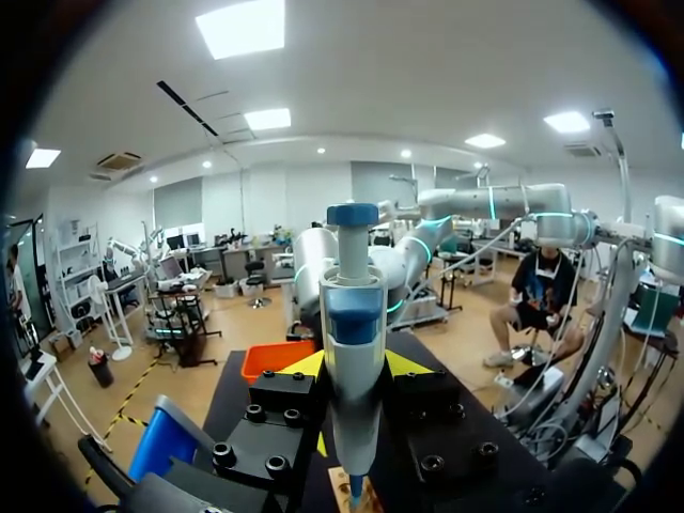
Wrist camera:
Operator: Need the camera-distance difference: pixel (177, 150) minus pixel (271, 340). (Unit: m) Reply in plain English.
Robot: Roughly 0.39 meters farther from the camera.
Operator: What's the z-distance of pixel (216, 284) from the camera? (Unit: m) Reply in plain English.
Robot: Depth: 3.38 meters.
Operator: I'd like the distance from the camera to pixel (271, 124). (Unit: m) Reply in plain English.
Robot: It's roughly 2.59 meters from the lens.
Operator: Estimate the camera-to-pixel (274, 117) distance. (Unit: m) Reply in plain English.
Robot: Roughly 2.37 meters from the viewpoint.
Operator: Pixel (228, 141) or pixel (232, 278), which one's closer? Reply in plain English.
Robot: Pixel (228, 141) is closest.
